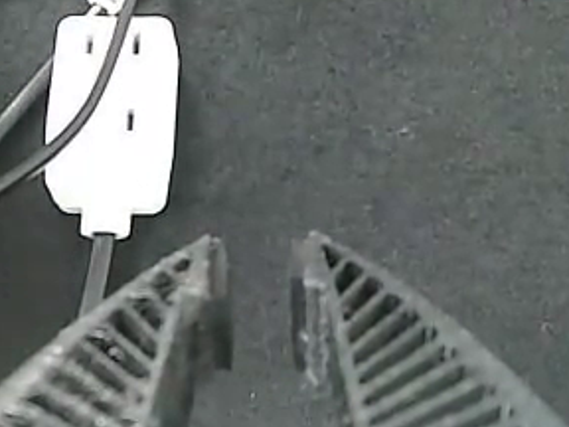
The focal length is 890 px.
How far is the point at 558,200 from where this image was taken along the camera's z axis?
0.768 feet

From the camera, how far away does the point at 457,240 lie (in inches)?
9.02

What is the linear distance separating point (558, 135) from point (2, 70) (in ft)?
0.498

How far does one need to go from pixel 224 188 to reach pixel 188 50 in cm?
4.4

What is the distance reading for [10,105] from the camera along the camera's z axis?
23.9 cm

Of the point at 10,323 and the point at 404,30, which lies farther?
the point at 404,30

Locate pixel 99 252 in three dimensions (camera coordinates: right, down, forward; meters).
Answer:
(-0.045, 0.009, 0.222)

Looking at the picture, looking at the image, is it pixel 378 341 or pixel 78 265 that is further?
pixel 78 265

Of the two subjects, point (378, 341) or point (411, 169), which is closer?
point (378, 341)

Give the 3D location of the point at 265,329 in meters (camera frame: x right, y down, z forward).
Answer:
(-0.004, 0.028, 0.219)

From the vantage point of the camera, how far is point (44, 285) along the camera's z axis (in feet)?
0.726

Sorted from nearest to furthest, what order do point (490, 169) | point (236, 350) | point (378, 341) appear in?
point (378, 341) < point (236, 350) < point (490, 169)

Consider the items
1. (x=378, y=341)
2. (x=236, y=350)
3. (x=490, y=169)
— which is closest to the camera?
(x=378, y=341)

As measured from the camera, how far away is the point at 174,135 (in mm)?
238

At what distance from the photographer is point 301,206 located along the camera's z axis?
0.231 metres

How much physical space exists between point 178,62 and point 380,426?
16.8 cm

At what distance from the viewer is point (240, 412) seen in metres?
0.212

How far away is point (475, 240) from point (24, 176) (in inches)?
4.55

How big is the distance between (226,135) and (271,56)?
28mm

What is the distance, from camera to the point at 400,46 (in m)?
0.251

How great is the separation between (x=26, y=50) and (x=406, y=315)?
17.0 centimetres

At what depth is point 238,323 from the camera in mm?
219

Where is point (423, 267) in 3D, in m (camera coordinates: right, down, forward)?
(0.035, 0.014, 0.226)
